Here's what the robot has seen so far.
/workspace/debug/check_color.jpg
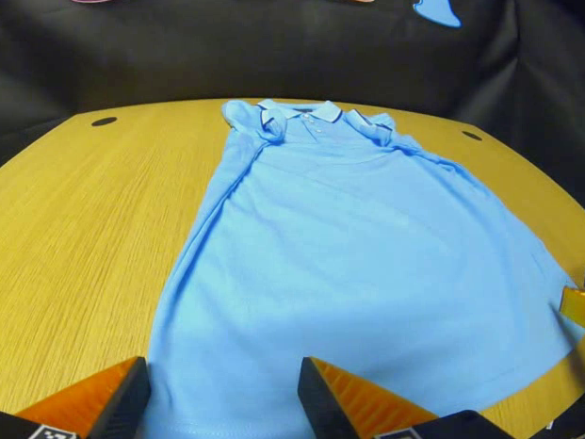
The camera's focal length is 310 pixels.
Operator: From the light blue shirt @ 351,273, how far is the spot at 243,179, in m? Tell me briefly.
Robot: Straight line: 0.153 m.
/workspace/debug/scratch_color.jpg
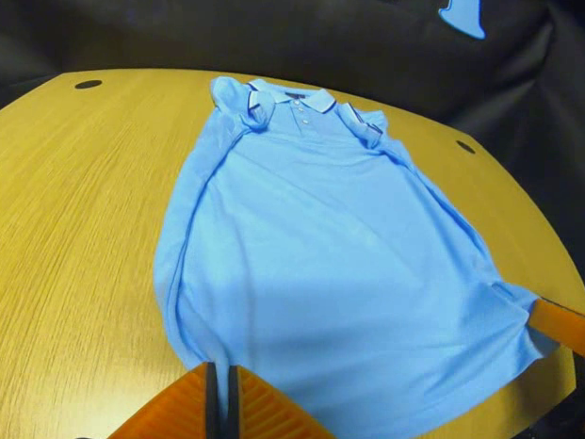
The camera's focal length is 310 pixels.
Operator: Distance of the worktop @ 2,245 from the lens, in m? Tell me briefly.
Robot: Its depth is about 0.155 m.
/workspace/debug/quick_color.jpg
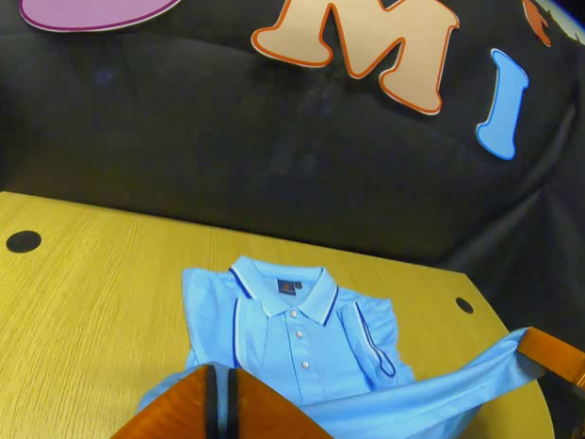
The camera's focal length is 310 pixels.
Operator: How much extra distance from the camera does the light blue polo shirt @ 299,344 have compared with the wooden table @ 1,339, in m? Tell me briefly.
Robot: 0.154 m, approximately.
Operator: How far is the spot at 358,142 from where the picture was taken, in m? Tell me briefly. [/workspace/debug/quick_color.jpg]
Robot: I'd say 0.445 m.
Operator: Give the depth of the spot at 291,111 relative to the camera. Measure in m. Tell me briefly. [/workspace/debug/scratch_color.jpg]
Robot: Estimated at 0.441 m.
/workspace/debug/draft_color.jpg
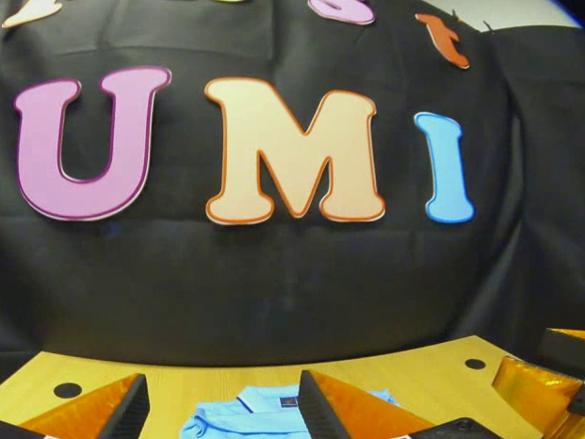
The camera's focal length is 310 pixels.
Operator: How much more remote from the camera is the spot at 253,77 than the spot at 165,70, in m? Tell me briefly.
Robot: By about 0.077 m.
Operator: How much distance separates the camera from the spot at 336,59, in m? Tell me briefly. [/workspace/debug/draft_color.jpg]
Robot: Somewhere near 0.571 m.
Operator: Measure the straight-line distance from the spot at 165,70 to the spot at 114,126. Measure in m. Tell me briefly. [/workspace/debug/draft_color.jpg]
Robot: They're about 0.146 m apart.
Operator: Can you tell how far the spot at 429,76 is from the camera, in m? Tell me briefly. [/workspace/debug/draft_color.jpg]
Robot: Around 0.639 m.
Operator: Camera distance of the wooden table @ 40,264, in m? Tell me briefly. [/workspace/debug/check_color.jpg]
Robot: The wooden table @ 40,264 sits about 0.173 m away.
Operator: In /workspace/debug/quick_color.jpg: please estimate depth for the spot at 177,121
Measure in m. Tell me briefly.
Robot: It's 0.355 m away.
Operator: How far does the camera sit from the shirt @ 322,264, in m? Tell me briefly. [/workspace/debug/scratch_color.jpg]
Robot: Maybe 0.227 m.
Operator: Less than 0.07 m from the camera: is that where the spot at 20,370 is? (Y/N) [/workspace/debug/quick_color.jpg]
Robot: N
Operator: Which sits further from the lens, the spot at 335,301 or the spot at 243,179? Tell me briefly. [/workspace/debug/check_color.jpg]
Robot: The spot at 243,179.
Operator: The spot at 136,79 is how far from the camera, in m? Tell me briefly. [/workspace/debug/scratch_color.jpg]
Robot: Somewhere near 0.451 m.
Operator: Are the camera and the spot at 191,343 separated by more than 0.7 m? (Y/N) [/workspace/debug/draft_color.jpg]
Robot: N
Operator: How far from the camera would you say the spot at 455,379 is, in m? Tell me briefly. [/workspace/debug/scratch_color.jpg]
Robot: Its depth is about 0.176 m.
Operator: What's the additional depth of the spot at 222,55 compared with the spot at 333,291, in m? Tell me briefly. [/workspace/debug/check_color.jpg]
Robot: The spot at 222,55 is 0.351 m farther back.
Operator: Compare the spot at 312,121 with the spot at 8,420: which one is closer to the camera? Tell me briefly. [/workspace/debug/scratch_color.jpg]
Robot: The spot at 8,420.
